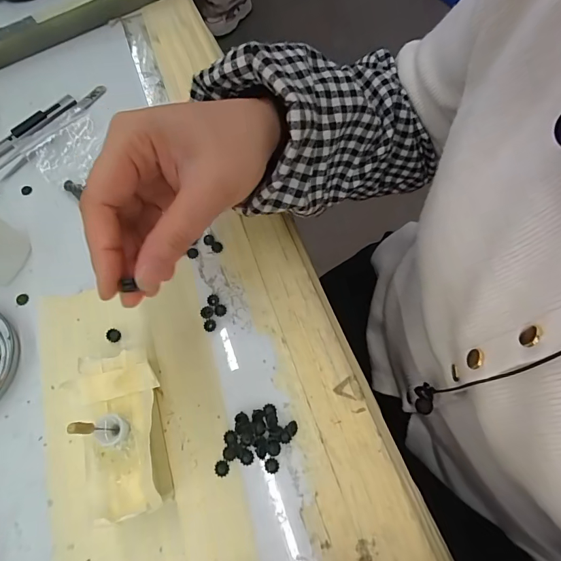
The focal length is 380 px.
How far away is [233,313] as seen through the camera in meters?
0.26

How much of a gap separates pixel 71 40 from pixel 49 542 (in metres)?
0.42

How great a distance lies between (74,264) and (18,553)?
0.581 feet

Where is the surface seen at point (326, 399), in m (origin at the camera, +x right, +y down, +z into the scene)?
(0.027, 0.073, 0.244)

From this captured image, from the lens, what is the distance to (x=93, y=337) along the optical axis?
0.25m

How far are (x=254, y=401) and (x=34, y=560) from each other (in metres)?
0.15

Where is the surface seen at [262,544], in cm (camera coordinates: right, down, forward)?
(-1.1, 14.3, 21.5)

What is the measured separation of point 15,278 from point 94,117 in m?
0.16

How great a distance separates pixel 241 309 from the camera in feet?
0.86

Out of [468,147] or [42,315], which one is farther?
[42,315]

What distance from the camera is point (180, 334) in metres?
0.26

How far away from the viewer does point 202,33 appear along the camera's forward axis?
1.176ft

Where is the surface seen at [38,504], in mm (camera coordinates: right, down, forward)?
(-140, 129, 213)

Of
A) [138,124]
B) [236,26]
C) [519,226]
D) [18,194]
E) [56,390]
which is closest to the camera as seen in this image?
[138,124]

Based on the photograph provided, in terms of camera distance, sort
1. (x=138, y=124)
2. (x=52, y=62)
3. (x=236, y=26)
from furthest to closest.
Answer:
(x=236, y=26)
(x=52, y=62)
(x=138, y=124)

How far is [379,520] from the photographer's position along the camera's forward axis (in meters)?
0.22

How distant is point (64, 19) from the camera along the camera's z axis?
340mm

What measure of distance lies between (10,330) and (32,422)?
0.212 ft

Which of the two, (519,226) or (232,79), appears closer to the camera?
(519,226)

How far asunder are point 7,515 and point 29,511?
0.041 feet

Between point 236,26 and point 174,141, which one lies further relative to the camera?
point 236,26

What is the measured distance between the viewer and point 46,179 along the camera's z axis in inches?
11.44

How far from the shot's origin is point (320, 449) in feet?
0.77
